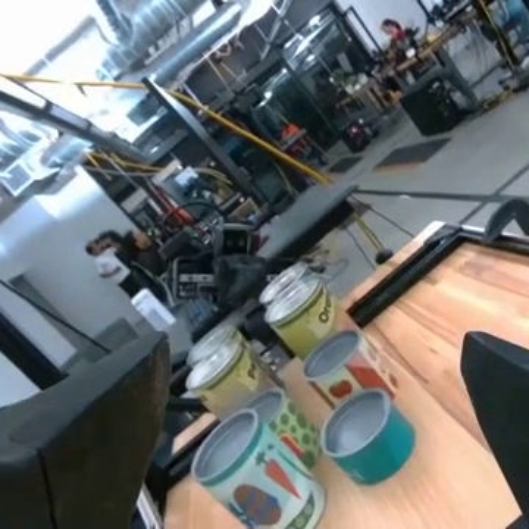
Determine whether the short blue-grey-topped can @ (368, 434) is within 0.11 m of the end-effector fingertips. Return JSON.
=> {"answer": false}
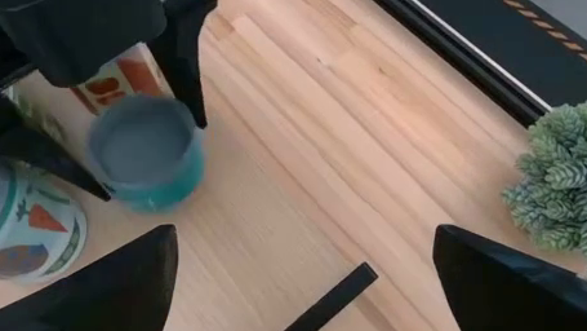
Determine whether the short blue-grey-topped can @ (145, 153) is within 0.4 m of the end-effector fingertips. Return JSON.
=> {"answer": true}
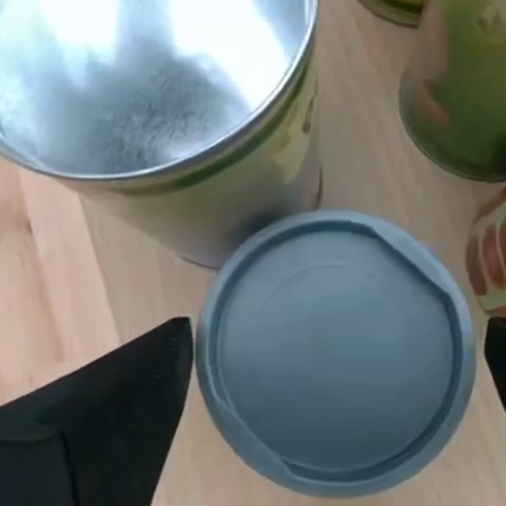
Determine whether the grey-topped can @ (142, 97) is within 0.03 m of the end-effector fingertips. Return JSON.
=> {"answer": false}
